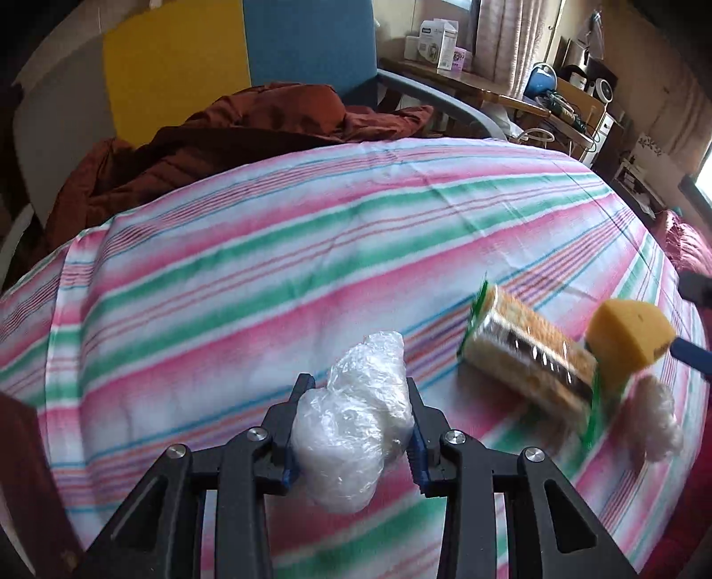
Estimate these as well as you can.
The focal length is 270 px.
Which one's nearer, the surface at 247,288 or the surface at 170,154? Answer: The surface at 247,288
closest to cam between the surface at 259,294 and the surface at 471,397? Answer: The surface at 471,397
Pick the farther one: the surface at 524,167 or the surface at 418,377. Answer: The surface at 524,167
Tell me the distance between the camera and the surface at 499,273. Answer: 17.5 centimetres
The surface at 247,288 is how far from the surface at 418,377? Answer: 10.6 centimetres
